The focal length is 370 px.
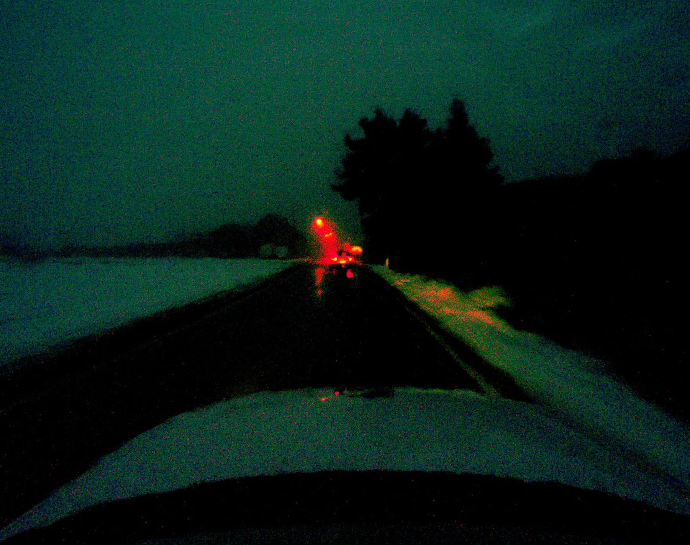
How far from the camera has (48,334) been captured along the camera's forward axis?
683 cm

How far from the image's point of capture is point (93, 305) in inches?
428

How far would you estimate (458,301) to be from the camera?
9890 mm

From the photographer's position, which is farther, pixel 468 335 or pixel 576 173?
pixel 576 173

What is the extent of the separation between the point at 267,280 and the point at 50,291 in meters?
7.81

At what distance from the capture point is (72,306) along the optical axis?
1038 centimetres

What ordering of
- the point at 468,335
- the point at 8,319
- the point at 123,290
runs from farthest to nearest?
1. the point at 123,290
2. the point at 8,319
3. the point at 468,335

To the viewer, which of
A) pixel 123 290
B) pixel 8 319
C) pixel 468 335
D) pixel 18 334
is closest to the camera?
pixel 468 335

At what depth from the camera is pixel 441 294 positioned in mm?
11410

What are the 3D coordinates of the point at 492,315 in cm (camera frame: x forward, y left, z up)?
(806, -331, -90)

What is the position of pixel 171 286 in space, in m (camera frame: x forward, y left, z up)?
(15.82, 6.99, -0.53)

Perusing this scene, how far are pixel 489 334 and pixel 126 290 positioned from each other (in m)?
12.4

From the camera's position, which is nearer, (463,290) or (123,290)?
(463,290)

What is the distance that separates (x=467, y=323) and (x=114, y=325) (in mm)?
6988

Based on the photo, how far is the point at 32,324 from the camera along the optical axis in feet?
28.4

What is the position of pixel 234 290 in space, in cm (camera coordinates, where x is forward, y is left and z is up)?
(1375, 385, -60)

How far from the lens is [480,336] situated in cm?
641

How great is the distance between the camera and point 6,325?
27.6 ft

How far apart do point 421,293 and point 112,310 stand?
889 centimetres

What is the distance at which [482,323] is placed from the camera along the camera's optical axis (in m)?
7.75

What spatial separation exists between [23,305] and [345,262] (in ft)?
71.5

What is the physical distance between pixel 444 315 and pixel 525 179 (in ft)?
13.3

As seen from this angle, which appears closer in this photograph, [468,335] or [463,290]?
[468,335]
